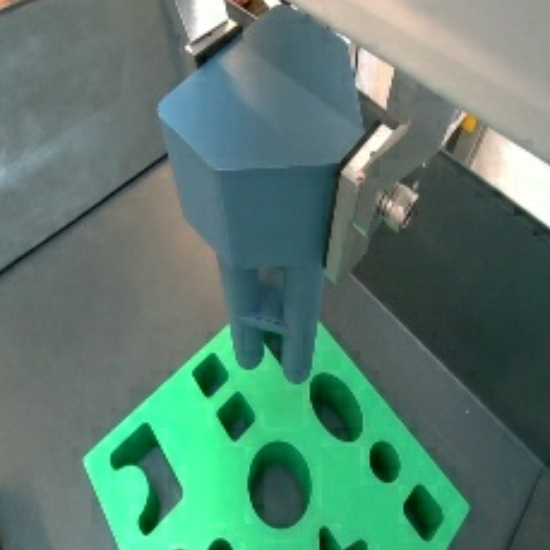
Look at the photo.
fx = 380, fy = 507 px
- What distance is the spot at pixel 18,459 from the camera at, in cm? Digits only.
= 34.5
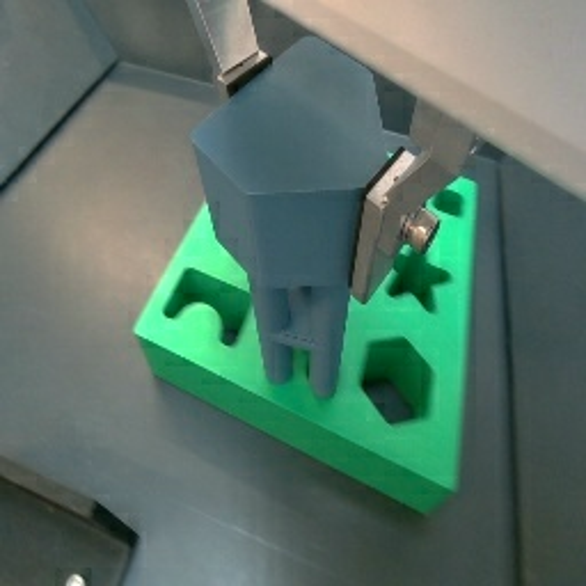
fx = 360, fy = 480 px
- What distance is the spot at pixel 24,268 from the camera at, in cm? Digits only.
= 34.0
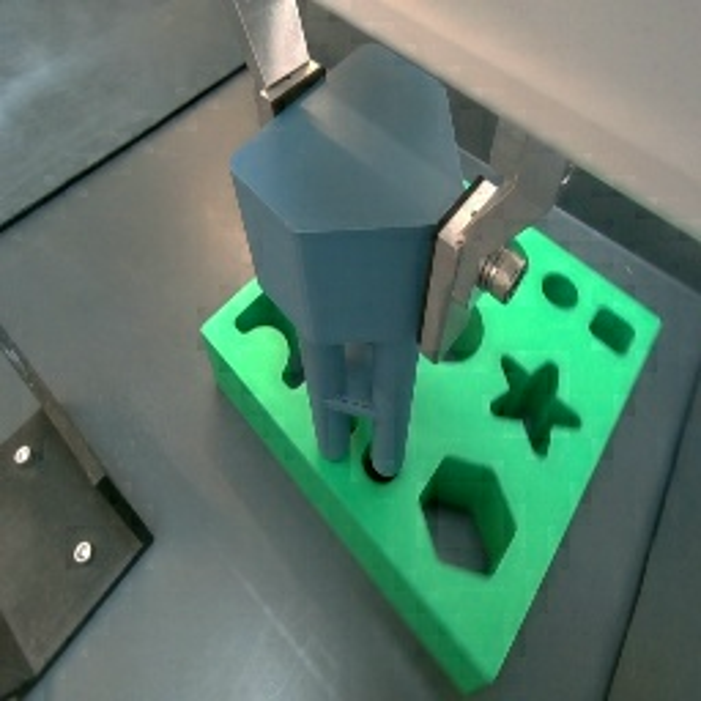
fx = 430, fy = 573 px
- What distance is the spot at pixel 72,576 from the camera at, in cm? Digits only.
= 25.2
